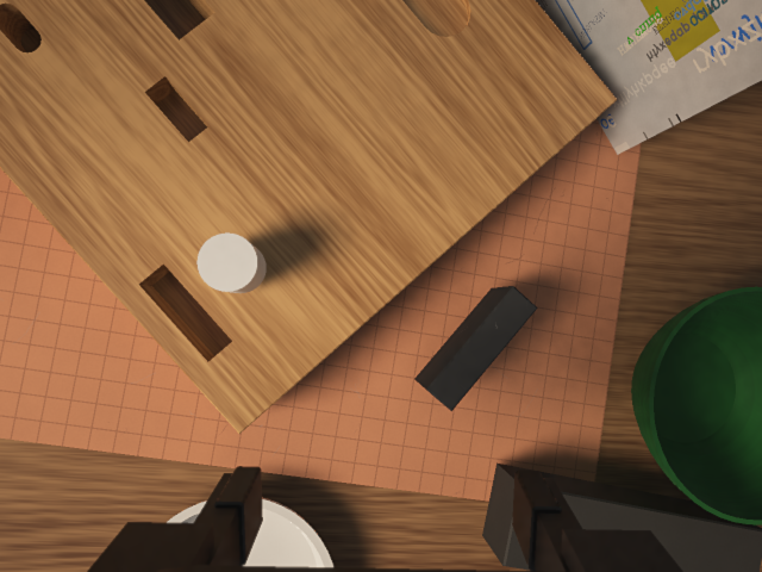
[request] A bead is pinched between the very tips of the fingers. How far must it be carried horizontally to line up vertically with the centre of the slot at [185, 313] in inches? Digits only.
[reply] 3
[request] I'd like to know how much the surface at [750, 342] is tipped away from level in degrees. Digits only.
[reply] 59
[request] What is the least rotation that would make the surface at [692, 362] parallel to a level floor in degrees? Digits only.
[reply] 0
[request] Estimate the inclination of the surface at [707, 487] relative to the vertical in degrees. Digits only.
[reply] 24
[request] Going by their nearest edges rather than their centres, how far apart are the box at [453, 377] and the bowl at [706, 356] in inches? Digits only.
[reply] 2
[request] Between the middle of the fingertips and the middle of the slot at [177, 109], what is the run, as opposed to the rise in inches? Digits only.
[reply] 6
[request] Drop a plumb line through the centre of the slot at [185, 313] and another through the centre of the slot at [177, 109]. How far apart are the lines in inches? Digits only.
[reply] 3
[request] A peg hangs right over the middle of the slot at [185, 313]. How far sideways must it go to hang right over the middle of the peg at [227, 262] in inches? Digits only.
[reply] 1
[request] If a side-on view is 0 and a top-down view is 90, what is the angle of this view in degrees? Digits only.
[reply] 83
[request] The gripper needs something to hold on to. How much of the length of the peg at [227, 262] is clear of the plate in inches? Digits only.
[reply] 1
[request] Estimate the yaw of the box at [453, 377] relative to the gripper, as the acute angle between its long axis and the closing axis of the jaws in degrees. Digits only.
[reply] 49
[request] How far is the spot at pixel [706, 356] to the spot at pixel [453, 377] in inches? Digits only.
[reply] 5
